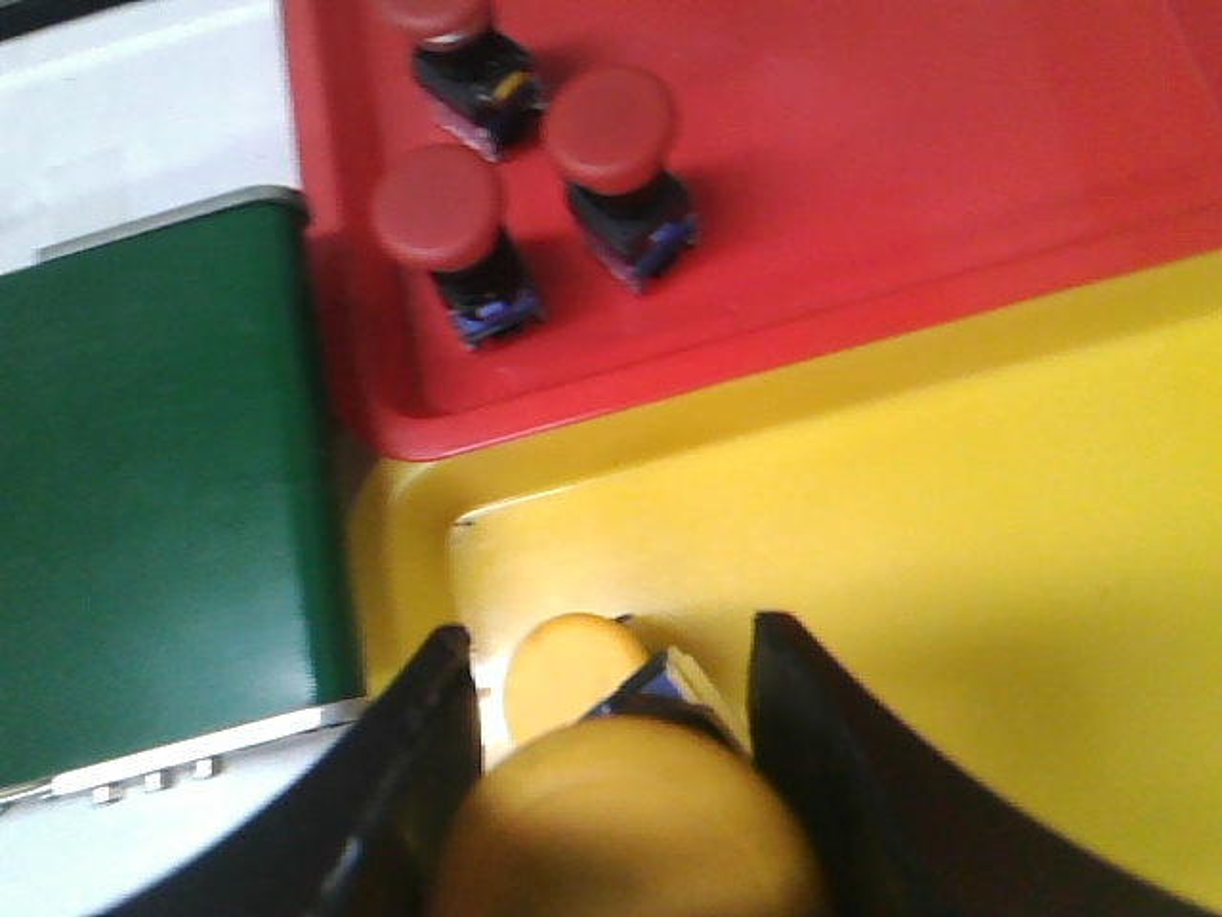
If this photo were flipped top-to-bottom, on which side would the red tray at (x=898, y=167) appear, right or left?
right
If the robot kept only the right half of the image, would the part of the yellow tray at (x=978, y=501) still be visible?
yes
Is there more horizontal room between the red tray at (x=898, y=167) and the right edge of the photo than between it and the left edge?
no
